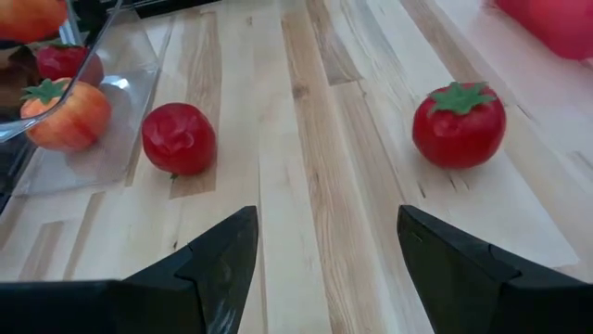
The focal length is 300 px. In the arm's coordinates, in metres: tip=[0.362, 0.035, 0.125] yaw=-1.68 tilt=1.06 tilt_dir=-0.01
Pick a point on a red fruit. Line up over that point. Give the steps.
Red fruit: pixel (460, 117)
Spot straight below the gripper: (349, 317)
Error right in the picture: about 0.096 m
Error up in the picture: about 0.117 m
Picture right, in the arm's axes = (cos(yaw), sin(yaw)) = (cos(-1.68), sin(-1.68)) = (-0.109, -0.994)
Picture up, in the arm's axes = (-sin(yaw), cos(yaw)) = (0.994, -0.109)
Move = error right * picture right + error up * picture up = 0.096 * (-0.109, -0.994) + 0.117 * (0.994, -0.109) = (0.106, -0.108) m
New position = tip + move = (0.362, 0.035) + (0.106, -0.108) = (0.468, -0.073) m
Distance to move = sqrt(0.106^2 + (-0.108)^2) = 0.151 m
Already lined up (within 0.02 m)? 0.151 >= 0.02, so no
